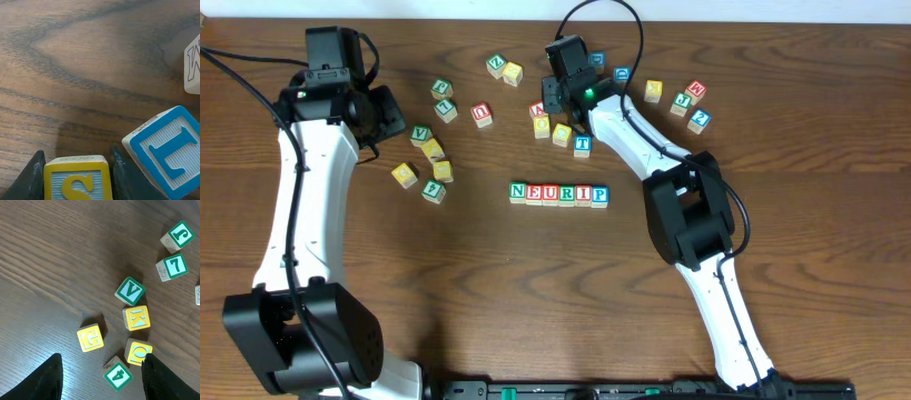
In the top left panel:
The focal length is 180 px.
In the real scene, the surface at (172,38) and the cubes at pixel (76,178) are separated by 4 in, point to point.
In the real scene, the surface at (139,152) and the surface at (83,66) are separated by 3 in, point to point.
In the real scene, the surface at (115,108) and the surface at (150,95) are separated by 1 in, point to point.
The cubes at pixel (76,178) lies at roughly 3 in from the camera.
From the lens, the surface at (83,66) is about 5 in away.
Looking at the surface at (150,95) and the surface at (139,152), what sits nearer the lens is the surface at (139,152).
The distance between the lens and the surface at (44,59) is 5 in.
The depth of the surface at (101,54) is 5 in.
